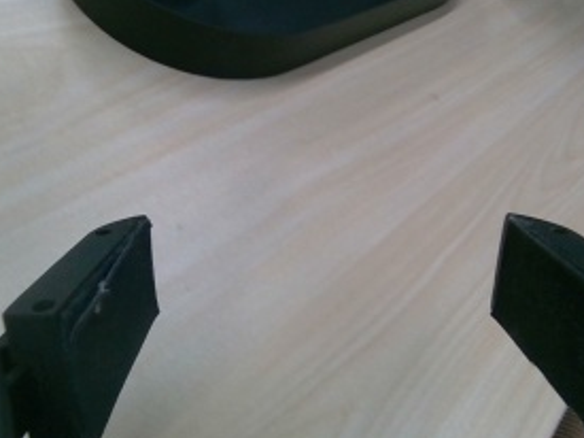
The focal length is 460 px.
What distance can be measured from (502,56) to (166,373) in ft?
0.976

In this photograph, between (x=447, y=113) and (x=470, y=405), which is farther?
(x=447, y=113)

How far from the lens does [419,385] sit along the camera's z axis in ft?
0.606

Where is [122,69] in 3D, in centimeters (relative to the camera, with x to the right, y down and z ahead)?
(-7.3, -6.5, 19.6)

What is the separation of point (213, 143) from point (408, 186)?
99 millimetres

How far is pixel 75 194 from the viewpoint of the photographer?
165mm

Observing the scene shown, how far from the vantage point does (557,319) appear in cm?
7.9

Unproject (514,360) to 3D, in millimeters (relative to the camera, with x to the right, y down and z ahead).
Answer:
(99, 63, 208)

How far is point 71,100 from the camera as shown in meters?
0.180

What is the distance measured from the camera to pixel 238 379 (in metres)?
0.160

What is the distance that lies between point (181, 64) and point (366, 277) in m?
0.124

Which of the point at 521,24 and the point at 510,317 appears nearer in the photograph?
the point at 510,317

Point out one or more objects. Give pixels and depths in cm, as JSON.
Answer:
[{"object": "tray", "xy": [255, 47], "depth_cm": 20.1}]

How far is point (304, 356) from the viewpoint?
172 mm

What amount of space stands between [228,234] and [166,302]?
0.118ft

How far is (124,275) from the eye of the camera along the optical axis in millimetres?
84

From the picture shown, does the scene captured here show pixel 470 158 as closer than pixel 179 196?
No

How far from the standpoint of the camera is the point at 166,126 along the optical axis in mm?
192
